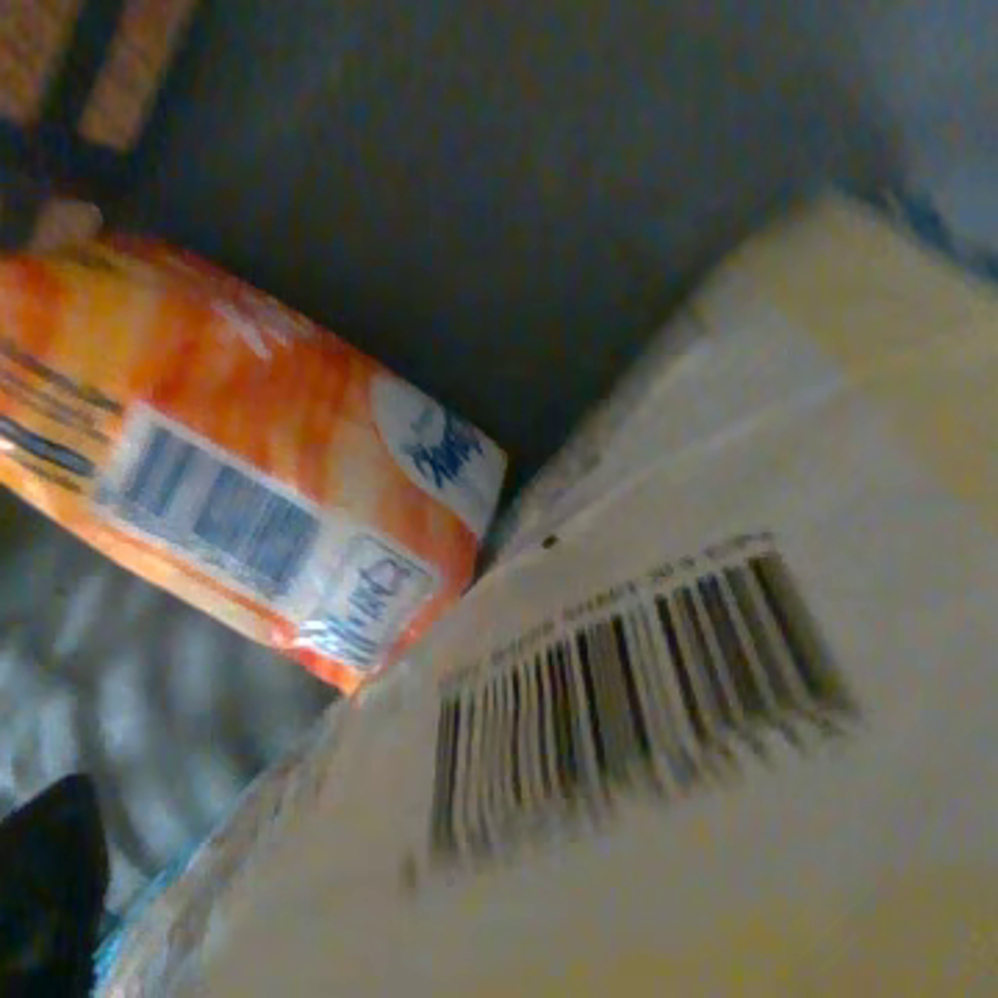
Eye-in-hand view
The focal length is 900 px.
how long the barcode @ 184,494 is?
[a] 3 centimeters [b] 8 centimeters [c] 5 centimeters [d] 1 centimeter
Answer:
[a]
